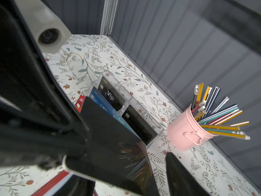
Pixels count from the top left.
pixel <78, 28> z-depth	57.0 centimetres
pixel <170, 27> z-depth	42.7 centimetres
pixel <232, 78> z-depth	34.2 centimetres
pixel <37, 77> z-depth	5.1 centimetres
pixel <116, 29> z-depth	63.5 centimetres
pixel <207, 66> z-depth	37.9 centimetres
